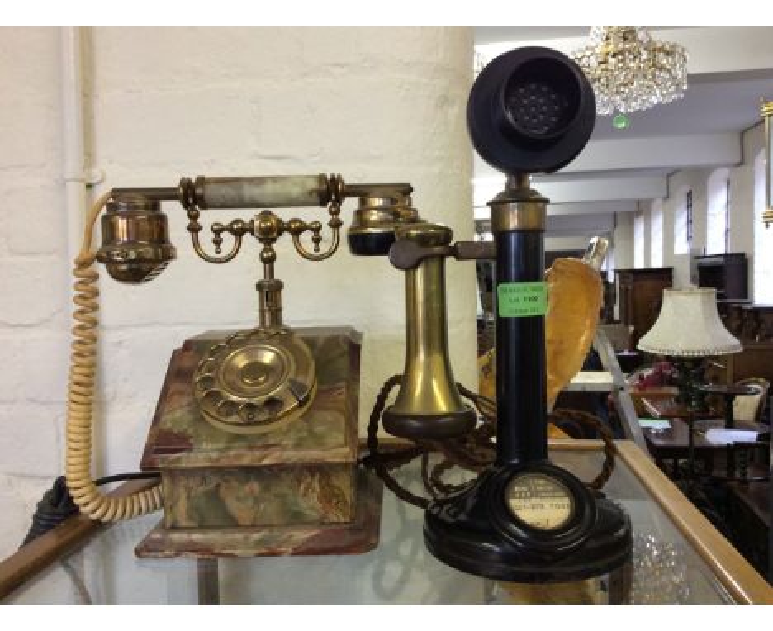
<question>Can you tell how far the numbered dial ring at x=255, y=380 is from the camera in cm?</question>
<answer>67.3</answer>
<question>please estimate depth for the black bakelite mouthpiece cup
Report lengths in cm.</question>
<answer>60.7</answer>
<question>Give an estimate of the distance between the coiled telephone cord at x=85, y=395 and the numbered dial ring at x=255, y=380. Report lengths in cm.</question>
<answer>12.3</answer>
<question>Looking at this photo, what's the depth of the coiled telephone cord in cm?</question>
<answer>70.9</answer>
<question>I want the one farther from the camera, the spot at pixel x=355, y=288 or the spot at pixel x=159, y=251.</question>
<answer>spot at pixel x=355, y=288</answer>
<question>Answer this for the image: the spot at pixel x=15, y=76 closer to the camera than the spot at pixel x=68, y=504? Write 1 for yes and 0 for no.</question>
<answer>0</answer>
